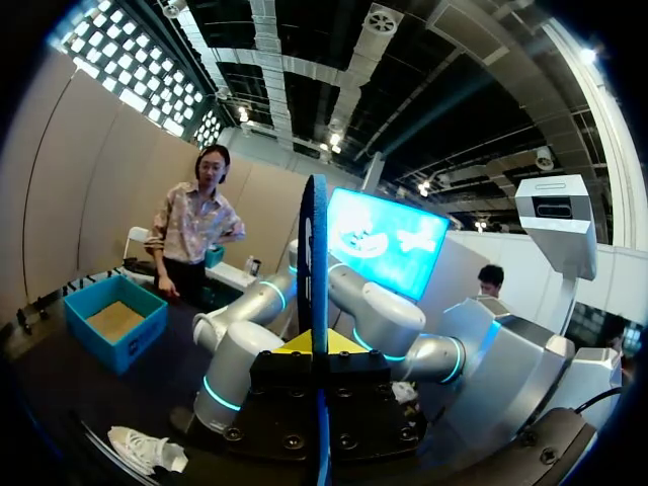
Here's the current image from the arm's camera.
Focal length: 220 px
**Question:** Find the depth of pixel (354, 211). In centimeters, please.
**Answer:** 177.6

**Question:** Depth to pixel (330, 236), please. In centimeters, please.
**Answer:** 189.7

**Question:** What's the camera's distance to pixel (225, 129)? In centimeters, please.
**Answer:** 760.3

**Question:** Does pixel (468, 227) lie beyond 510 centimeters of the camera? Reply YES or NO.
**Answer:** YES

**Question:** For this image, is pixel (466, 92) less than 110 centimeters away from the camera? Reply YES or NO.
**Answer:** NO

